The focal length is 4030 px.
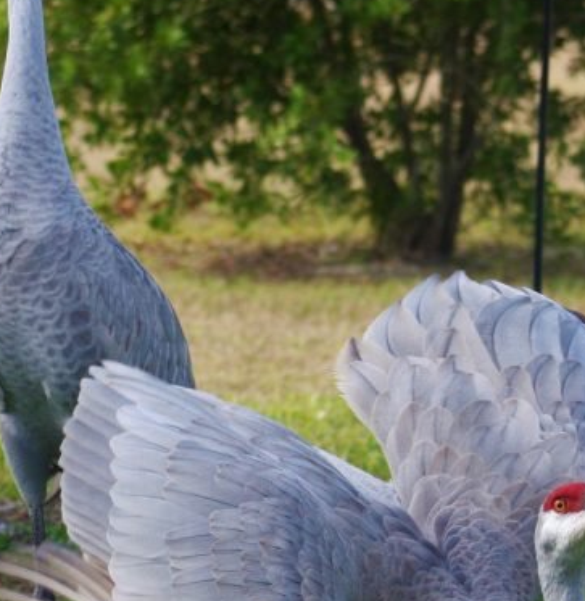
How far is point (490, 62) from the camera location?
25094mm

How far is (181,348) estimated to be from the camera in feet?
32.4

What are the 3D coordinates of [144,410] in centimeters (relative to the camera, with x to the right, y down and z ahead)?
(-29, 21, 782)

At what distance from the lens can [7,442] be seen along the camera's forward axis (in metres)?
9.60

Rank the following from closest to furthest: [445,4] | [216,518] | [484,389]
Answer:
[216,518], [484,389], [445,4]

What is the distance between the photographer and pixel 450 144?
1021 inches

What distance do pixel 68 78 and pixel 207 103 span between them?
1.25 meters

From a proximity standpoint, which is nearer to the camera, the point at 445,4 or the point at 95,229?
the point at 95,229

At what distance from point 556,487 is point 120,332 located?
160cm

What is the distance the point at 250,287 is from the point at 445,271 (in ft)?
4.43

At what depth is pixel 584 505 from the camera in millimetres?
7247

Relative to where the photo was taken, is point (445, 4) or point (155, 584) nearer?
point (155, 584)

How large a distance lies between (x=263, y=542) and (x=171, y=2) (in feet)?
55.8

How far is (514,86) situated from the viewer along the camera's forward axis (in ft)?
80.5

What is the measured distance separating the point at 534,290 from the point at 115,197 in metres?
19.4

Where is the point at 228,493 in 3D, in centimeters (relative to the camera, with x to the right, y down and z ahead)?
(-12, 36, 759)

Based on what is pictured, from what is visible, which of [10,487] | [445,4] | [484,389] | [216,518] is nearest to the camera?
[216,518]

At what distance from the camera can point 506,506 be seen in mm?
8594

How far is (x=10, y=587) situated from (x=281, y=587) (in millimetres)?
5869

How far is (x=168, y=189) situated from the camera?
25.5 m

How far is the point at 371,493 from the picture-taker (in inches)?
350

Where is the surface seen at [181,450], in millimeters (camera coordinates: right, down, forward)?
(-212, 285, 7666)
